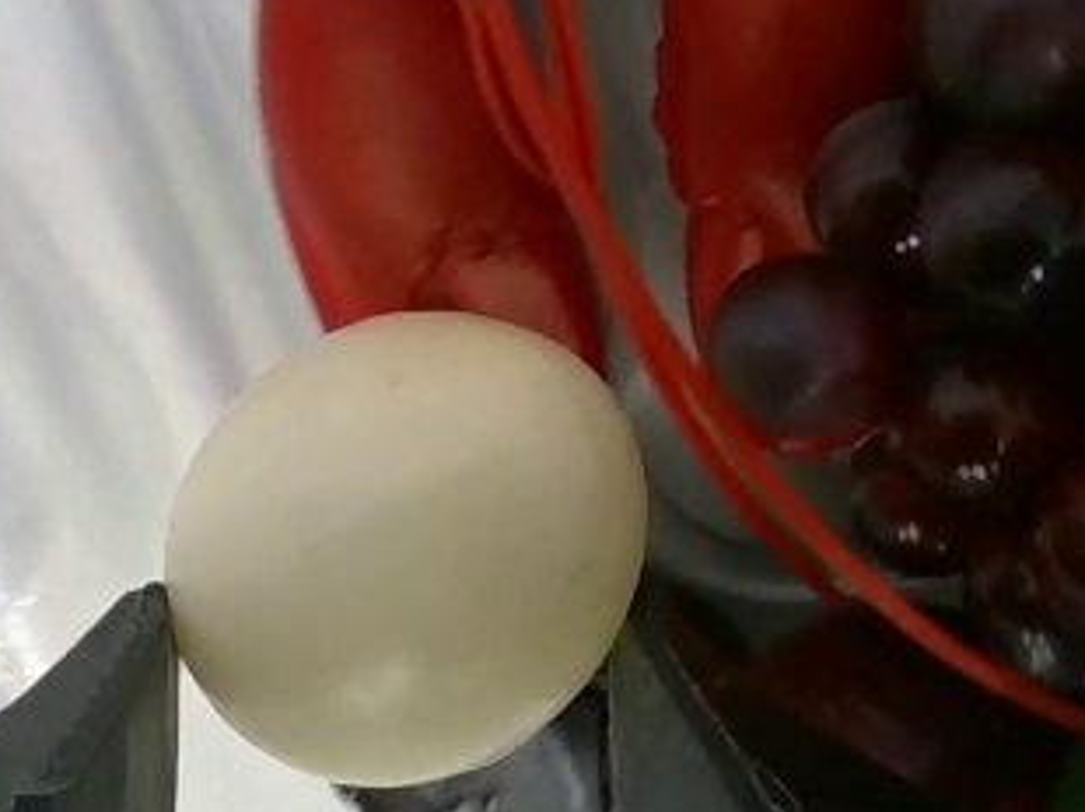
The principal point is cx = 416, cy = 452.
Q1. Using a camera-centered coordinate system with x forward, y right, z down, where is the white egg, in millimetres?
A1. (126, -1, 6)

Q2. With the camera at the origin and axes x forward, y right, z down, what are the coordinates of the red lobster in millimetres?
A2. (180, 2, -39)

